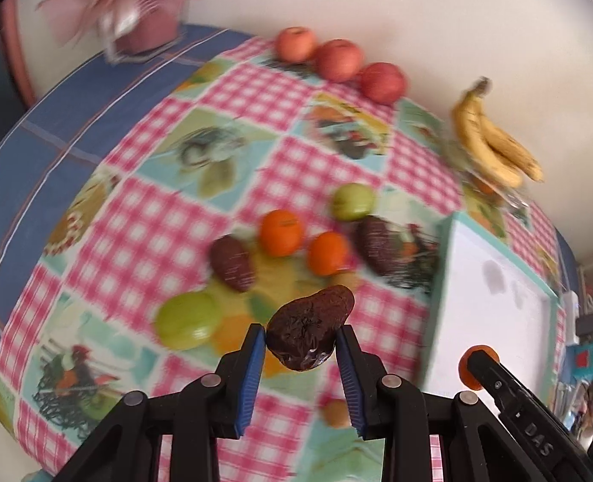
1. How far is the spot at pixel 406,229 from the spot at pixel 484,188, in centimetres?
Around 20.5 cm, point to point.
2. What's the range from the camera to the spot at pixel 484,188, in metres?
Maybe 0.337 m.
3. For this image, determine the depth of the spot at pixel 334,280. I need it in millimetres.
Approximately 211 mm.
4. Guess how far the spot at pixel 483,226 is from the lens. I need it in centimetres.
Approximately 30.8 cm.
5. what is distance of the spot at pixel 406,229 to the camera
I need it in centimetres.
About 27.2 cm from the camera.
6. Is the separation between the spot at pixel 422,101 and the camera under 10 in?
no
